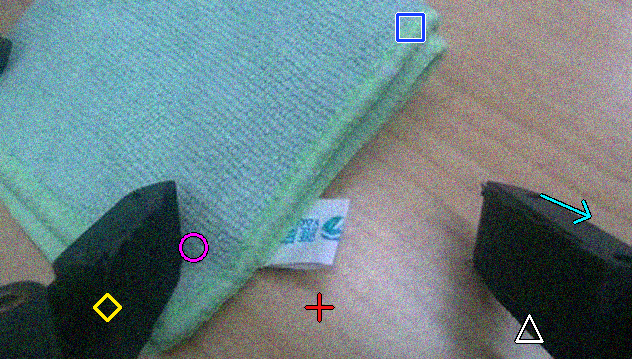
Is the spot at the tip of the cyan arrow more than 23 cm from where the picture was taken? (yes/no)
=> No
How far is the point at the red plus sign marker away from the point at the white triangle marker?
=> 4.6 cm
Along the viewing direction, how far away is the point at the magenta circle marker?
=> 8.8 cm
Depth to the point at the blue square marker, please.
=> 9.3 cm
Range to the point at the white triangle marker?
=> 7.5 cm
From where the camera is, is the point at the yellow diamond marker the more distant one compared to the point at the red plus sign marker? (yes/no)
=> No
